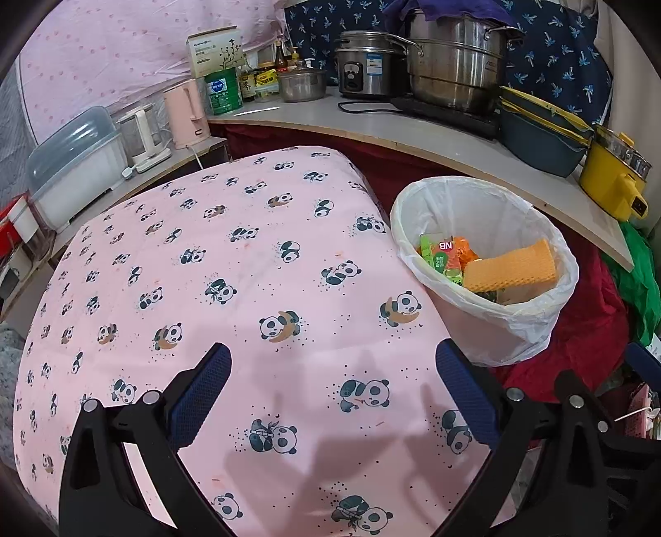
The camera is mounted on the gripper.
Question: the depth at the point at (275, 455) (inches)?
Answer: 5.3

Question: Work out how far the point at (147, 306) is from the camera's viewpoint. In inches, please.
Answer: 9.0

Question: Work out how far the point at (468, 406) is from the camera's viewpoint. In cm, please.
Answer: 7.3

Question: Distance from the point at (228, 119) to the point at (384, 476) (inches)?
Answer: 37.0

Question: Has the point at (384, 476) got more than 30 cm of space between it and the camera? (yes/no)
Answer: No.

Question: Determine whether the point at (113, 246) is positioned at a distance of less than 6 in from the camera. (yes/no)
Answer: No.

